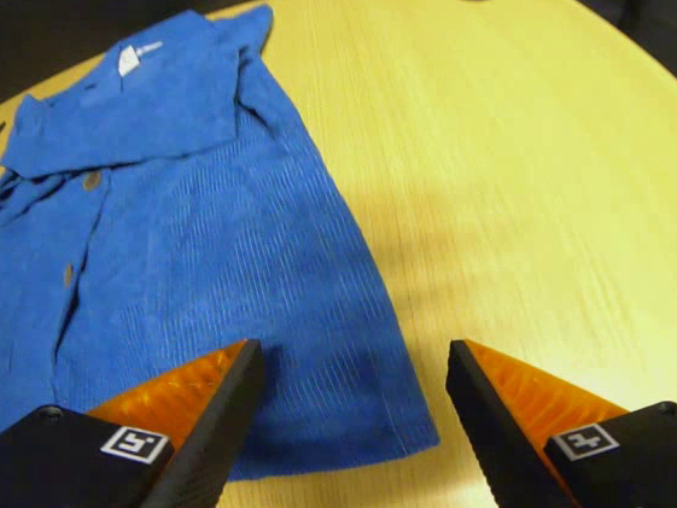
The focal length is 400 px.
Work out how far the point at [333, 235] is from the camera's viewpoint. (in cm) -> 22.8
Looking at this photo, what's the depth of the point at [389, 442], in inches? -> 6.5
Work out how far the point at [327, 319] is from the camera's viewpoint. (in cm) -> 20.2
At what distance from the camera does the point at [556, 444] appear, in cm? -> 7.2
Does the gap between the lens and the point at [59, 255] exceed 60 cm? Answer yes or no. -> no
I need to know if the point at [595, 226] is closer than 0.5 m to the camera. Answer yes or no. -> yes
